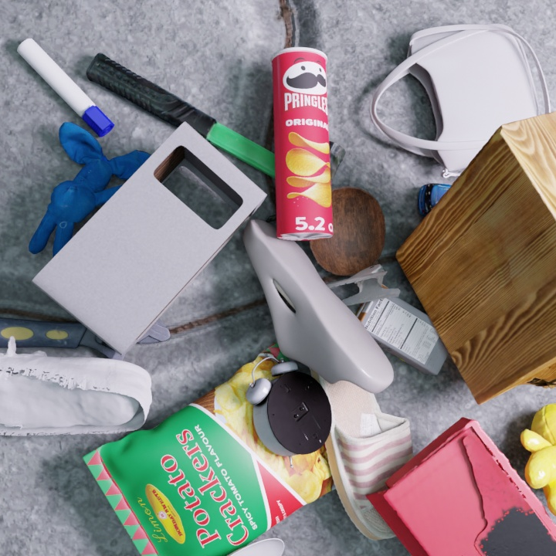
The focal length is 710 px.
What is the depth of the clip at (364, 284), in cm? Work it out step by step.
Edges: (328, 286), (382, 266)
Real size across the line of sight ≈ 7.3 cm
Size in the image = sqrt((382 - 328)^2 + (286 - 266)^2) = 58 px
Depth = focal length * real size / size in the image = 710 * 7.3 / 58 = 89.4 cm
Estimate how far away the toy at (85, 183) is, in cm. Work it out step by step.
Edges: (82, 127), (32, 253)
Real size across the line of sight ≈ 15.6 cm
Size in the image = sqrt((82 - 32)^2 + (253 - 127)^2) = 136 px
Depth = focal length * real size / size in the image = 710 * 15.6 / 136 = 81.4 cm
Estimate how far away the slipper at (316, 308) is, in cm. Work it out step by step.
Edges: (248, 221), (383, 390)
Real size across the line of sight ≈ 25.7 cm
Size in the image = sqrt((383 - 248)^2 + (390 - 221)^2) = 216 px
Depth = focal length * real size / size in the image = 710 * 25.7 / 216 = 84.5 cm
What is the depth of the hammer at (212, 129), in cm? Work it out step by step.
Edges: (85, 72), (335, 170)
Real size across the line of sight ≈ 33.3 cm
Size in the image = sqrt((335 - 85)^2 + (170 - 72)^2) = 269 px
Depth = focal length * real size / size in the image = 710 * 33.3 / 269 = 87.9 cm
